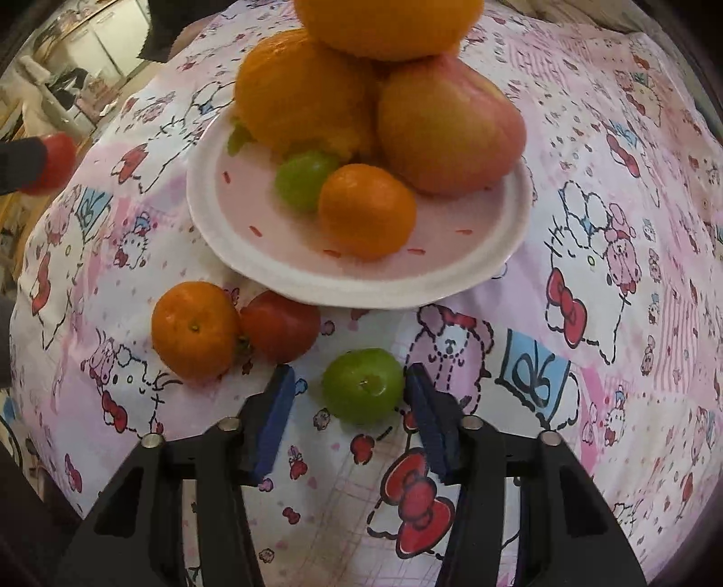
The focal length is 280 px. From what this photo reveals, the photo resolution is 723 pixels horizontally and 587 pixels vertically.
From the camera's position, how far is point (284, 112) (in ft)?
0.366

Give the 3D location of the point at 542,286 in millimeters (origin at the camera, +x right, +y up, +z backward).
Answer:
(112, 8, -134)

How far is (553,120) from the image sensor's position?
0.170m

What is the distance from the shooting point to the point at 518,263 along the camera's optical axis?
5.35 inches

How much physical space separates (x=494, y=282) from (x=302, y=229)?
0.104 meters

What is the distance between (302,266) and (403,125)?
79 mm

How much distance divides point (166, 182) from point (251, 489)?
18.8cm

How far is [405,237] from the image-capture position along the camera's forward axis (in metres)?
0.119

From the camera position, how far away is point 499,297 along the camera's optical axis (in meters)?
0.129

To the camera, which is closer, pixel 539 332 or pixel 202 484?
pixel 202 484

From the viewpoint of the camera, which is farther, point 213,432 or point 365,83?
point 365,83

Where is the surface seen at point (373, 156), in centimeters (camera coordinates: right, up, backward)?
(1.3, 8.1, -14.2)

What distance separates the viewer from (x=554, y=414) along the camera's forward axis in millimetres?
106

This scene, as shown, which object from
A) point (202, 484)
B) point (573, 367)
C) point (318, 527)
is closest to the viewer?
point (202, 484)

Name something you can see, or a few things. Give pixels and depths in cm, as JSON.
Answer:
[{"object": "small orange", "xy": [195, 329], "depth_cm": 9.8}, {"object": "green fruit", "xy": [363, 385], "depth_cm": 10.0}, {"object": "piled plate", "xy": [452, 289], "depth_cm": 10.6}]

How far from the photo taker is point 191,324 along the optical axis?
0.098 meters

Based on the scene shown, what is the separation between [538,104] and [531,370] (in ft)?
0.847

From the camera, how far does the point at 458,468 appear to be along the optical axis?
6.1 centimetres
